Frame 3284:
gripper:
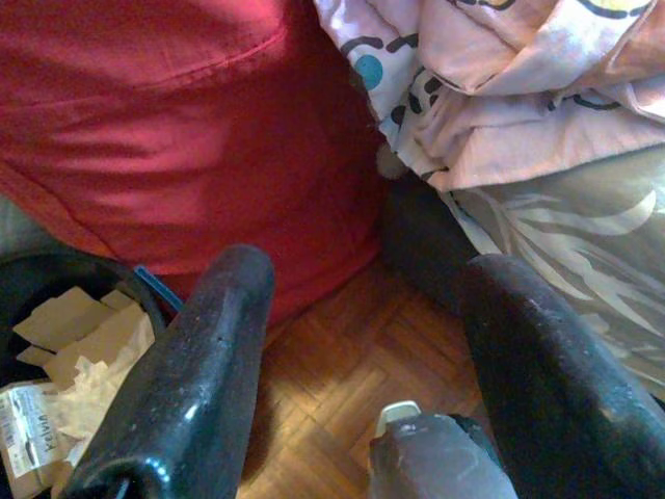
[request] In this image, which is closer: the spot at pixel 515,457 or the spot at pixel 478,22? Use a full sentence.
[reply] Looking at the spot at pixel 515,457 and the spot at pixel 478,22, what sits nearer the lens is the spot at pixel 515,457.
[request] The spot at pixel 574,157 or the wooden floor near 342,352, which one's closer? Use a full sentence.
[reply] Between the wooden floor near 342,352 and the spot at pixel 574,157, the one closer to the camera is the spot at pixel 574,157.
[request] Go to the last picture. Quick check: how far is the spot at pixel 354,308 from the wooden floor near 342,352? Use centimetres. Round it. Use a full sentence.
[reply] The distance separating the spot at pixel 354,308 and the wooden floor near 342,352 is roughly 7 centimetres.
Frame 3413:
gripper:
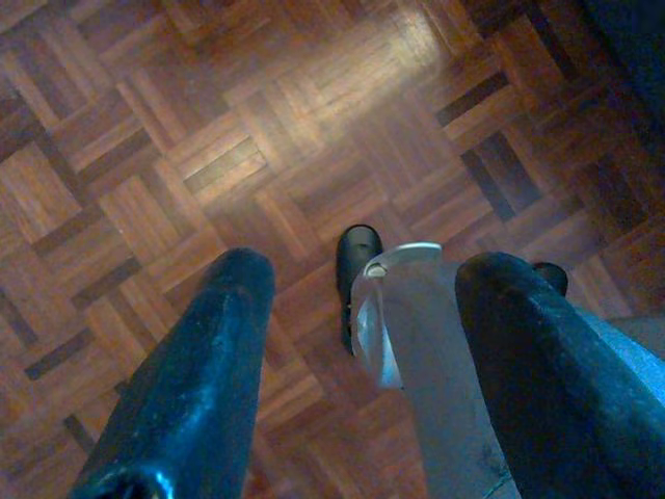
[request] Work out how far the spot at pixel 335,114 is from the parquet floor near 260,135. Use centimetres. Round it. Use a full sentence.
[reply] The segment joining the spot at pixel 335,114 and the parquet floor near 260,135 has a length of 12 centimetres.
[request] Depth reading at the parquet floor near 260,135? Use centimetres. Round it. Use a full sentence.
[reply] Measured from the camera, the parquet floor near 260,135 is 63 centimetres away.
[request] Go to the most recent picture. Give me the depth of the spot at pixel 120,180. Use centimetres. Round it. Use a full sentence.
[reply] The picture puts the spot at pixel 120,180 at a depth of 64 centimetres.
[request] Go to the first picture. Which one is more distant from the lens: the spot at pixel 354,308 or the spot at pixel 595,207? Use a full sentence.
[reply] Between the spot at pixel 354,308 and the spot at pixel 595,207, the greater distance from the camera belongs to the spot at pixel 354,308.
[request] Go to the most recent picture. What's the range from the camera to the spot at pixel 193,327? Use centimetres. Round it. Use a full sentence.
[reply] The distance between the lens and the spot at pixel 193,327 is 6 centimetres.
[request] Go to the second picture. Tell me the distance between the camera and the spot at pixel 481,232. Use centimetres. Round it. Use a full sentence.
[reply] Relative to the camera, the spot at pixel 481,232 sits at a depth of 65 centimetres.
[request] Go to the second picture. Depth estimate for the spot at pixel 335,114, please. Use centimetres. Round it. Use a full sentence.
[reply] The camera is separated from the spot at pixel 335,114 by 63 centimetres.
